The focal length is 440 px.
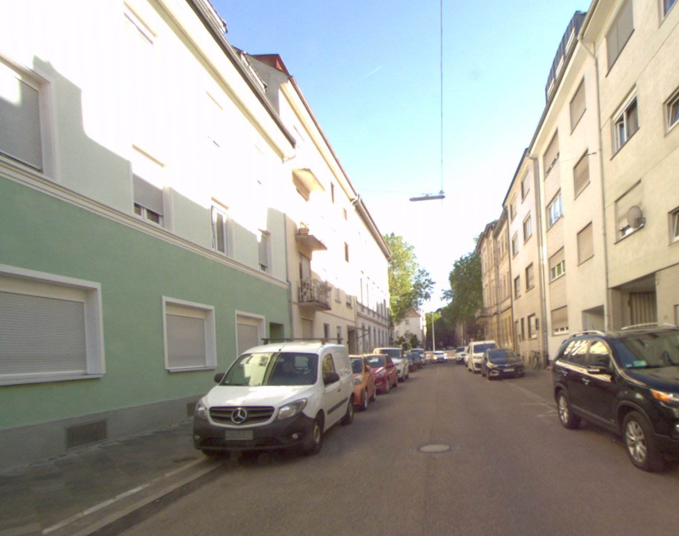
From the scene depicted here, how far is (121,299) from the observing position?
9740mm

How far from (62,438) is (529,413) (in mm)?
8927

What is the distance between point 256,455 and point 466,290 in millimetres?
57817

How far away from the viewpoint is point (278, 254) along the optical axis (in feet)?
59.4

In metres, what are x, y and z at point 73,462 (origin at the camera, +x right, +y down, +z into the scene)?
(-4.12, 3.18, 7.85)

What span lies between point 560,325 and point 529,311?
237 inches

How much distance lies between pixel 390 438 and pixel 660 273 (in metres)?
8.47

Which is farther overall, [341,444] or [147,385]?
[147,385]

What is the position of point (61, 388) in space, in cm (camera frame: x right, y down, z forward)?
(-421, 198, 799)

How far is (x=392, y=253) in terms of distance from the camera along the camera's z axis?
51.2 metres

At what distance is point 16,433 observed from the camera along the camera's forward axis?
7224 mm

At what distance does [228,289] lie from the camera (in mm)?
13878

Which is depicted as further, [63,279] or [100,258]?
[100,258]

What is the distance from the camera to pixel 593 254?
1523 cm

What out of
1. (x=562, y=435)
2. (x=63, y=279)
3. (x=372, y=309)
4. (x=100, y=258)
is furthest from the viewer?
(x=372, y=309)

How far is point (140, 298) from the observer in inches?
403

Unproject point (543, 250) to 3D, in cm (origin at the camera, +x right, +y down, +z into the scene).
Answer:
(1142, -123, 2308)

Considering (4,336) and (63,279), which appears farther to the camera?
(63,279)

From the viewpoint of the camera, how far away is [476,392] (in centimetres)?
1449

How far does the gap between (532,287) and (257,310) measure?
59.4ft

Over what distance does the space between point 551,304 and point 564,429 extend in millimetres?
16605

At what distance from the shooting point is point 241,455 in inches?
252

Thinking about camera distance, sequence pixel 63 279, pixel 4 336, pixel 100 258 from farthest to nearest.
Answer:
pixel 100 258 → pixel 63 279 → pixel 4 336
